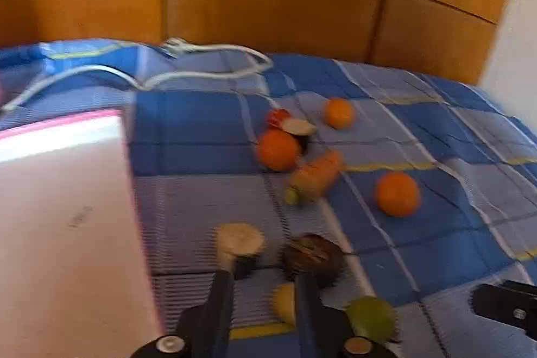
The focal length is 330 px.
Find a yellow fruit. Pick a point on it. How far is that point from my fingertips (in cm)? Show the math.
Where the fingertips would meet: at (260, 279), depth ≈ 13.1 cm
Yellow fruit: at (284, 300), depth ≈ 18.3 cm
Ahead = object depth - fingertip depth = 18.3 - 13.1 = 5.2 cm
Right of the fingertips ≈ 1.3 cm
Down from the fingertips ≈ 2.7 cm
Distance = sqrt(ahead^2 + right^2 + down^2) = sqrt(5.2^2 + 1.3^2 + 2.7^2) = 6.0 cm
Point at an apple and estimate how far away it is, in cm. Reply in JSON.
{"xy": [370, 316], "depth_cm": 17.0}
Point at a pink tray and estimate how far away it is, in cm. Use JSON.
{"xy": [14, 259], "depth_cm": 18.5}
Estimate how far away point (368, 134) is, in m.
0.381
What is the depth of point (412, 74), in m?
0.588
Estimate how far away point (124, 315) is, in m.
0.173
